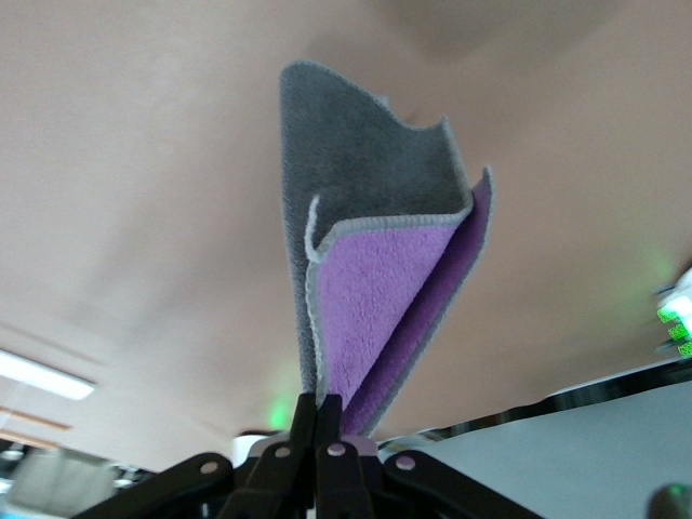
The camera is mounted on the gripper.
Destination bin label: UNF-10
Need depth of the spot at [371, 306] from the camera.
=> 6.8 inches.
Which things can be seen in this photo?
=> A folded cloth, black gripper fingers, ceiling lights and a device with green lights are in view.
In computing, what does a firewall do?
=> It monitors network traffic and blocks connections that break its security rules.
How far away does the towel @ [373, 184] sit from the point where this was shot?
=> 9.3 inches.
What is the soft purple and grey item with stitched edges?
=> A folded cloth
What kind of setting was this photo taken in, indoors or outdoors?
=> Indoors, looking up at a ceiling
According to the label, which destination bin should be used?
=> UNF-10
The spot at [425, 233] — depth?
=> 7.4 inches.
